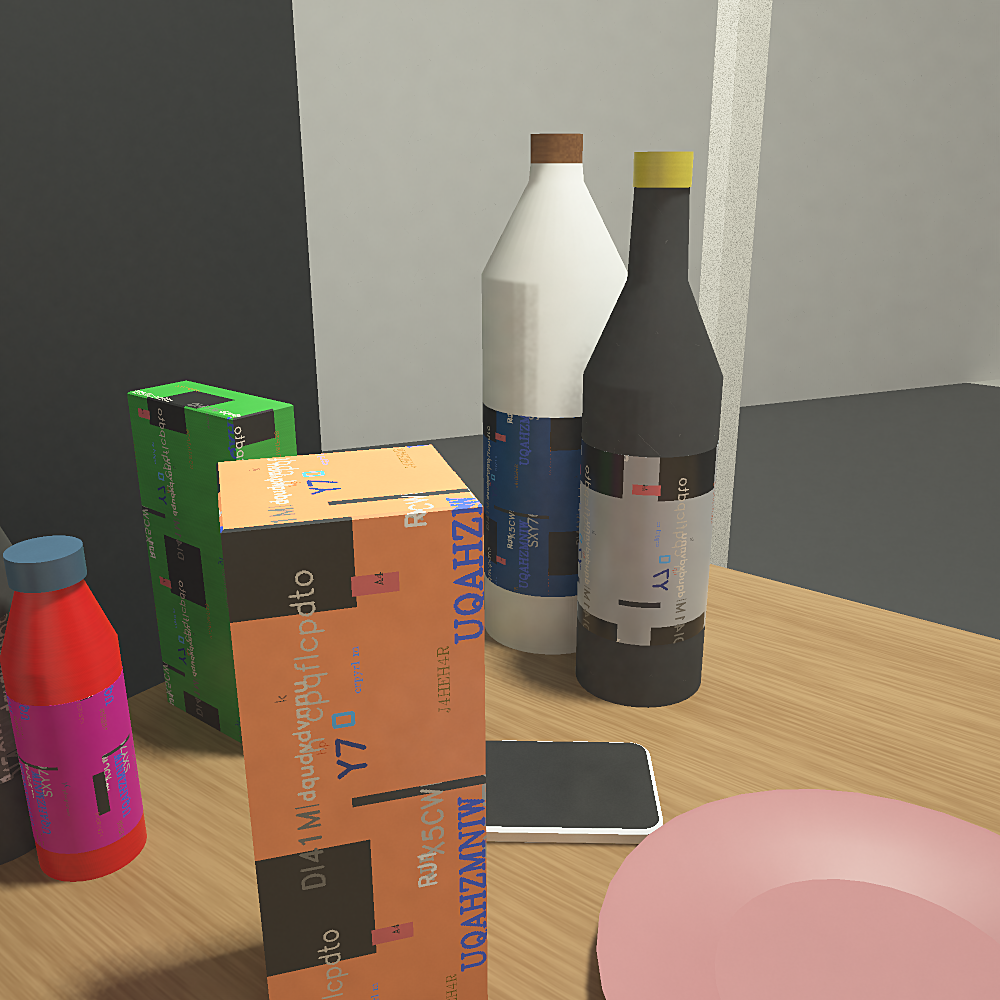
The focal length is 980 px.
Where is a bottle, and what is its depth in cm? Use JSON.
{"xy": [540, 395], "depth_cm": 56.7}
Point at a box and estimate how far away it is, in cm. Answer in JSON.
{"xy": [362, 719], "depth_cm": 29.8}
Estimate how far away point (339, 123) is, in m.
3.125
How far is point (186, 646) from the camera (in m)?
0.537
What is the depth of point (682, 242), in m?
0.502
